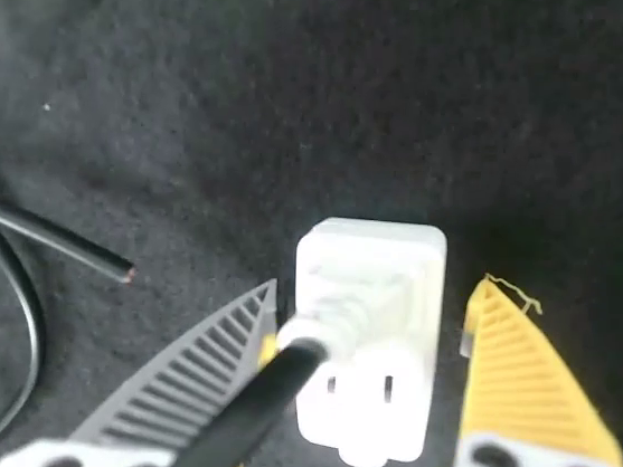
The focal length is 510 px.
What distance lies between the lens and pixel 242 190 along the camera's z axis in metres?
0.123

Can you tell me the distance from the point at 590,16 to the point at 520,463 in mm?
89

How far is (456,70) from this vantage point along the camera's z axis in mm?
111

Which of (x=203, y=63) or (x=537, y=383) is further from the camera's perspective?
(x=203, y=63)

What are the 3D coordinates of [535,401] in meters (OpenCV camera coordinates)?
(0.038, 0.028, 0.087)

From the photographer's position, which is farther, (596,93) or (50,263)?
(50,263)

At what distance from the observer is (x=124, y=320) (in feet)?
0.448

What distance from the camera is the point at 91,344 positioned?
14.0 centimetres

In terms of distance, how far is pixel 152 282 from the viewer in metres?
0.133

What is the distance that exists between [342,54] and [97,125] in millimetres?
62

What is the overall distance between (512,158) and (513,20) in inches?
1.15

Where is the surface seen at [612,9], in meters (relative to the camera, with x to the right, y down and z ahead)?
(0.062, -0.046, 0.104)

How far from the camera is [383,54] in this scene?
11.2 cm

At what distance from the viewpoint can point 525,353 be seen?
0.097 meters

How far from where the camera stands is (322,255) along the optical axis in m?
0.107

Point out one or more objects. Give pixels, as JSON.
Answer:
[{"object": "white outlet socket", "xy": [373, 337]}]

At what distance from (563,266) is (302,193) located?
0.207 feet
